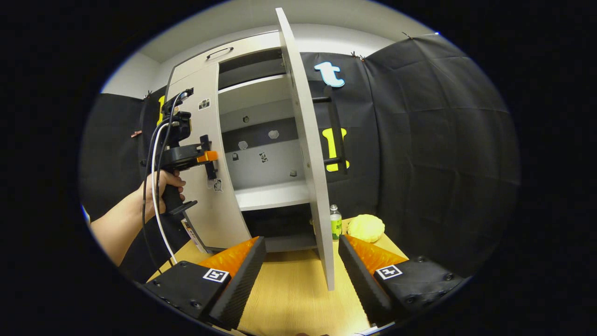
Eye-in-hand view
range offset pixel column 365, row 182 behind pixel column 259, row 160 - 26 cm.
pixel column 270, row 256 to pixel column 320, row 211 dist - 55 cm.
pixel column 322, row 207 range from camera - 18 cm.
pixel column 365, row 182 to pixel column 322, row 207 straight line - 88 cm.
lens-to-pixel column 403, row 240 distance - 74 cm.
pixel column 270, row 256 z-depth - 55 cm.
